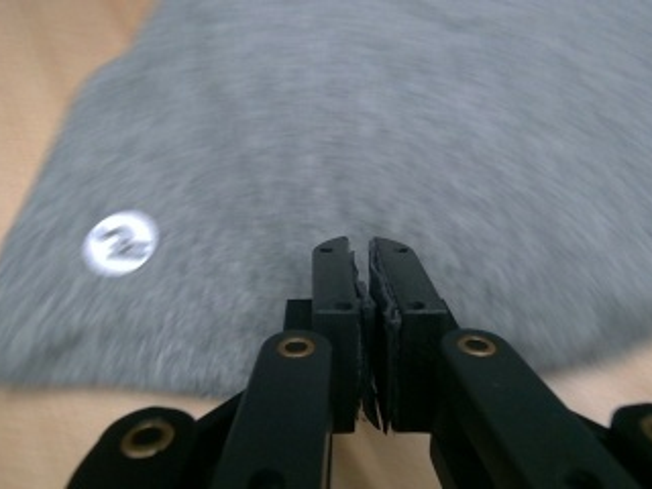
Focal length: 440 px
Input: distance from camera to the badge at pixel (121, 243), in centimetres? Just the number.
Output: 12.1
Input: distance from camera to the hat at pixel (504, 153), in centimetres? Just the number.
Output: 13.1
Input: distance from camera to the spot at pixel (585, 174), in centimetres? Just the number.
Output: 12.9
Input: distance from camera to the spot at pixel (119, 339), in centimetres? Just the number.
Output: 11.0
